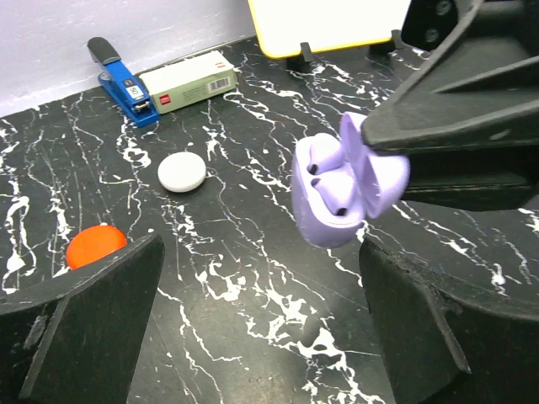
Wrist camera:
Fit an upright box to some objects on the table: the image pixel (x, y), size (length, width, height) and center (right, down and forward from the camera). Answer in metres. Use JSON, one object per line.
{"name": "white round disc", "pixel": [185, 171], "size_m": [0.046, 0.045, 0.019], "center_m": [-0.091, -0.028, 0.345]}

